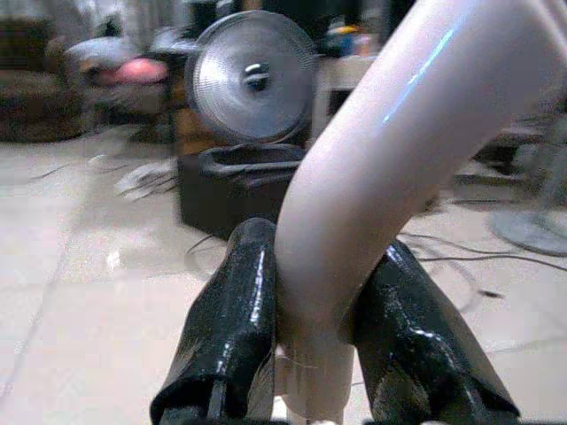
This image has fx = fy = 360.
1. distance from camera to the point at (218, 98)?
About 46.1 inches
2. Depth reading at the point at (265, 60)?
About 46.2 inches
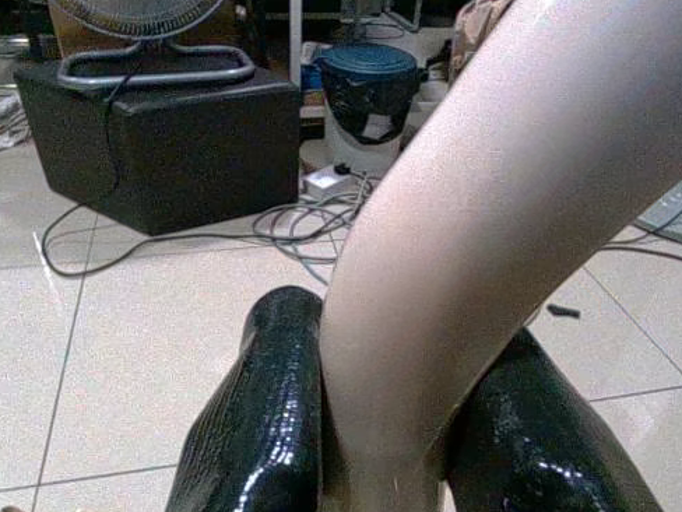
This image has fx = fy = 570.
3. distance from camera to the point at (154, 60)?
About 48.3 inches
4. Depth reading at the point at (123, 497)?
About 29.5 inches
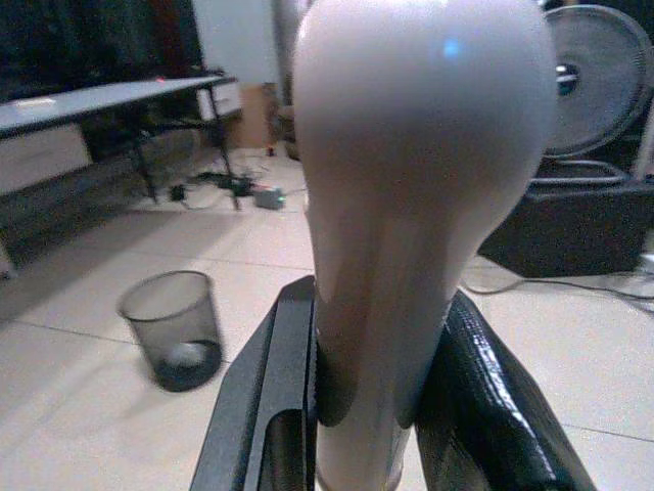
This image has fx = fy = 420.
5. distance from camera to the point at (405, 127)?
About 2.2 inches
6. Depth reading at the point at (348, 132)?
About 2.3 inches
